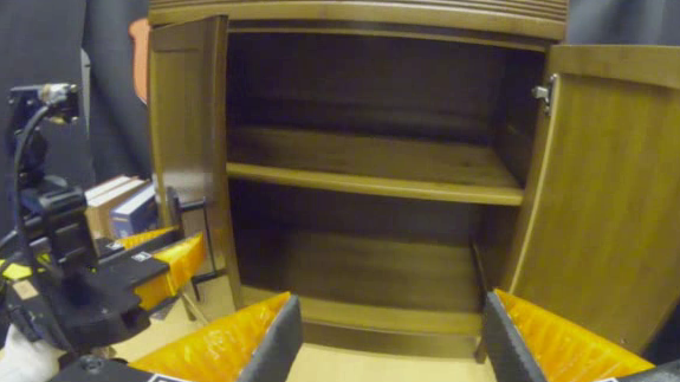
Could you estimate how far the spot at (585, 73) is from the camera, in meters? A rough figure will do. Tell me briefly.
The spot at (585, 73) is at a depth of 0.30 m.
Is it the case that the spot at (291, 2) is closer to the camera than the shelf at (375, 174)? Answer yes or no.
Yes.
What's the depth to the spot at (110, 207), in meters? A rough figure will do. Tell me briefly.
The camera is separated from the spot at (110, 207) by 0.63 m.
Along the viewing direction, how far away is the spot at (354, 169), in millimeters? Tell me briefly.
The spot at (354, 169) lies at roughly 570 mm from the camera.
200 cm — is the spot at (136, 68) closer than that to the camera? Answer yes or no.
Yes.
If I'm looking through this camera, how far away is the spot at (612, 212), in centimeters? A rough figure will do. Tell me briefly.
The depth of the spot at (612, 212) is 26 cm.
